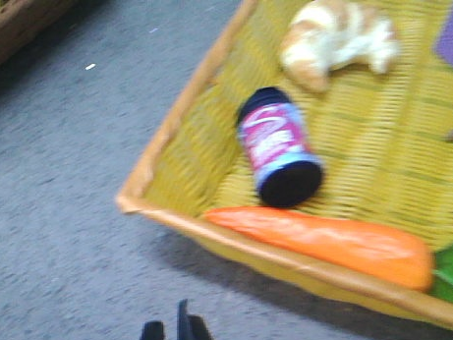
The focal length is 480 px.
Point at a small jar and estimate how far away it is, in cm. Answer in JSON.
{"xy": [278, 146], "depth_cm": 32.8}
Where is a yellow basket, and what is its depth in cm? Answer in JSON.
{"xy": [179, 103], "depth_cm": 34.1}
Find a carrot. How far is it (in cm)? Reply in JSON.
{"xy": [321, 241], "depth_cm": 29.8}
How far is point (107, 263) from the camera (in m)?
0.34
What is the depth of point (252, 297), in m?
0.32
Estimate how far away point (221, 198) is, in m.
0.36
